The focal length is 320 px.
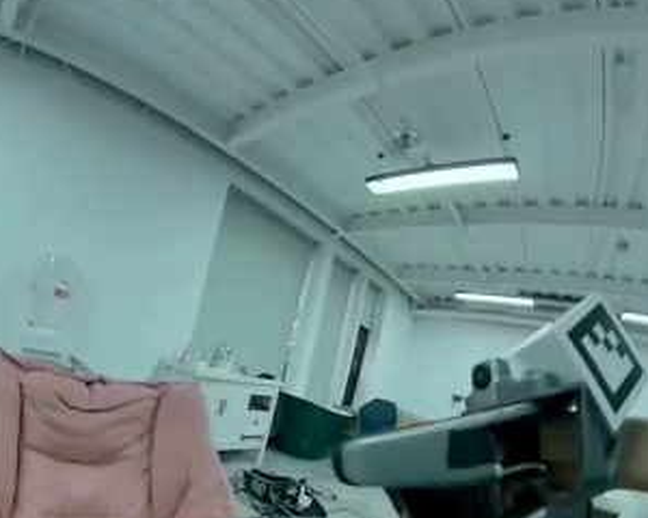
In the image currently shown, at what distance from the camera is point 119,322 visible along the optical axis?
6.622 feet

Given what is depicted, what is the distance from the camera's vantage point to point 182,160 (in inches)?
103.19

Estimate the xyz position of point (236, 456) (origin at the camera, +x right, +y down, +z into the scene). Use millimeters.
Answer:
(-737, 1713, 2400)

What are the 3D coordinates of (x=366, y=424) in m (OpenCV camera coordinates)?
(0.493, 1.686, 3.109)

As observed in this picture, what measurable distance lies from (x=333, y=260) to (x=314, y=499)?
3.155 m

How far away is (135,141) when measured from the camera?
90.01 inches

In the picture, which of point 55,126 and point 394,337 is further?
point 394,337

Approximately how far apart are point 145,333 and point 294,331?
1.952 m

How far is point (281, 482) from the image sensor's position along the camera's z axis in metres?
1.809

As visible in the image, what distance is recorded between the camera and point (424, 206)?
3.588m

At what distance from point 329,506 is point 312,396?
2.123 meters

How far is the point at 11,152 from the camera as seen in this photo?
5.075ft

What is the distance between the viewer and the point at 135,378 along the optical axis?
2052 millimetres

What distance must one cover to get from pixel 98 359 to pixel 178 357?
2.122 feet

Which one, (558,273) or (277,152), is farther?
(558,273)

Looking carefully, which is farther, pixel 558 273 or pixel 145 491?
pixel 558 273

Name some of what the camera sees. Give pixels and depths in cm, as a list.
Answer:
- chair [78,462]: 53.1 cm

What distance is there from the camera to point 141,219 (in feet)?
7.449
